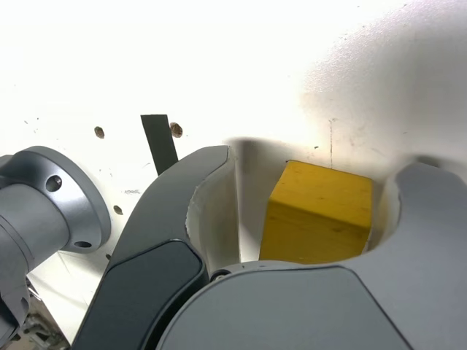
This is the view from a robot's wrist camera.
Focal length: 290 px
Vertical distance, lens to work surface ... 13.5 cm.
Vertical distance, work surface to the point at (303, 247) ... 4.0 cm.
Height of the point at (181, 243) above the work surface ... 8.9 cm.
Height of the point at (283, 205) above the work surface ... 3.9 cm.
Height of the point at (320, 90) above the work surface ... 0.0 cm.
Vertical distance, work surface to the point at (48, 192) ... 2.2 cm.
